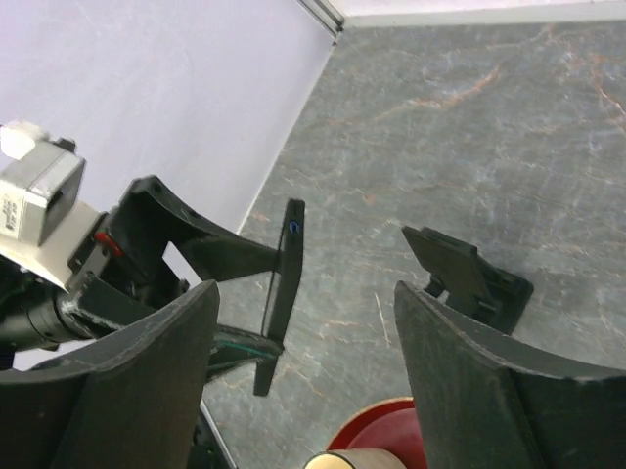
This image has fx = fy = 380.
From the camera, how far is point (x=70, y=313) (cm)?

19.0

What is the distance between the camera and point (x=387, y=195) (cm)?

51.5

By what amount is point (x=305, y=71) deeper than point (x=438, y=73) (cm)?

25.7

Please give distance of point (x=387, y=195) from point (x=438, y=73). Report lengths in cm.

18.1

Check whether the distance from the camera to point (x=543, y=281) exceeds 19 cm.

yes

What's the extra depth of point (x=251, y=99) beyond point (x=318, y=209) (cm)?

12.9

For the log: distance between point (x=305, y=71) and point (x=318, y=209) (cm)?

33.8

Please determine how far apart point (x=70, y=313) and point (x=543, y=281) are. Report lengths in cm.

37.6

